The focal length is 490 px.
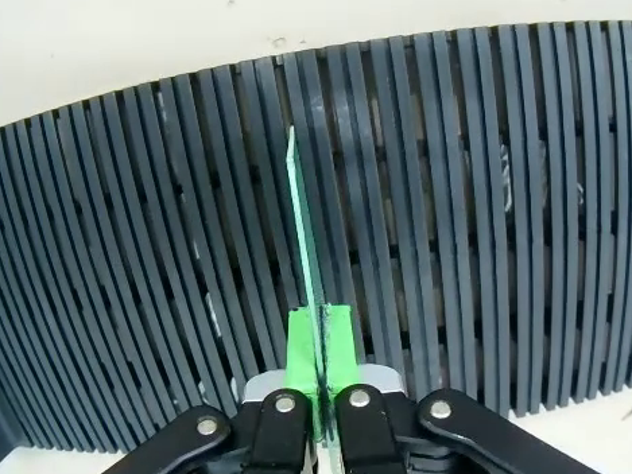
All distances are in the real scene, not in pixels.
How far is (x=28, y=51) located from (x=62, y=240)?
90mm

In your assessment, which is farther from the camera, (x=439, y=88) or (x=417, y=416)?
(x=439, y=88)

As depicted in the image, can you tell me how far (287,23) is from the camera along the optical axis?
18.1cm

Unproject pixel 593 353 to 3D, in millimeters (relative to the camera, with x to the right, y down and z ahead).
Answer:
(128, 56, 198)

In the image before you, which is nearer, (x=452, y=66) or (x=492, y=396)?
(x=452, y=66)

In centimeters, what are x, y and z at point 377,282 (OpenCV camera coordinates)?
(2.5, 1.8, 19.4)

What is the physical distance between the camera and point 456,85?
167mm

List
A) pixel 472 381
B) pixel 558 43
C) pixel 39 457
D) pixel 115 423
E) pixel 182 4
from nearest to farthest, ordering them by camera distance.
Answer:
pixel 558 43 < pixel 182 4 < pixel 472 381 < pixel 115 423 < pixel 39 457

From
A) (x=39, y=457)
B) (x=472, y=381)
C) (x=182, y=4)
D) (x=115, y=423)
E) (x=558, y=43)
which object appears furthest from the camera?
(x=39, y=457)

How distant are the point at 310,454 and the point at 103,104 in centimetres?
15.2

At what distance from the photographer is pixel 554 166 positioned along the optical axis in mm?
171

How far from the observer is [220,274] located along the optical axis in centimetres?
19.8

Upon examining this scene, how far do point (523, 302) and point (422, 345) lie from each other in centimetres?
4.7

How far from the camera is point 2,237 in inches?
7.76

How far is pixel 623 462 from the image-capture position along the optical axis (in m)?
0.250

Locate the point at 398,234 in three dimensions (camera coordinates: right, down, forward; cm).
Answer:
(3.1, -0.1, 18.5)

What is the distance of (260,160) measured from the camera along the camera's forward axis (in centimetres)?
17.7

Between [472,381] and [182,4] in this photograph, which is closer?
[182,4]

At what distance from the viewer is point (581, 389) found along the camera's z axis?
0.671 feet

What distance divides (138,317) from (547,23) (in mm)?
206

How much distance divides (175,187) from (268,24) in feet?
0.245

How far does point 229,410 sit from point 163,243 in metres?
0.085

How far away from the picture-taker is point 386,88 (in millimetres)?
166
